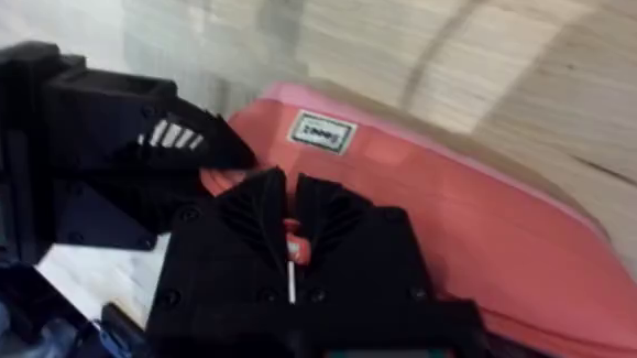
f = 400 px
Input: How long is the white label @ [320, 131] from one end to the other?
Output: 3.4cm
